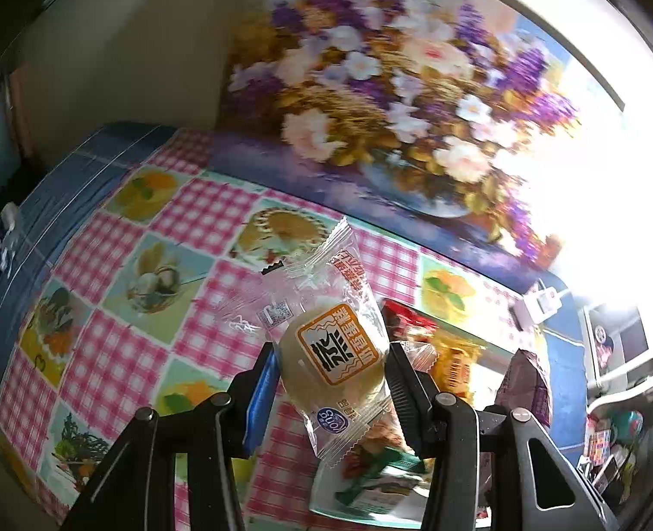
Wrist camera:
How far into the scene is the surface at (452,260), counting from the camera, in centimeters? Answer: About 38.7 centimeters.
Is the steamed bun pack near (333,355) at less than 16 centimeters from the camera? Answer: Yes
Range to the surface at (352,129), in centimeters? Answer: Close to 30.9 centimeters.
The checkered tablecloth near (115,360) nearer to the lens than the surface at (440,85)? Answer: Yes
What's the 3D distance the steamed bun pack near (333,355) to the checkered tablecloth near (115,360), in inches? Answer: roughly 10.1 inches
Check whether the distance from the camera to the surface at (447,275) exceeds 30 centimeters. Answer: Yes
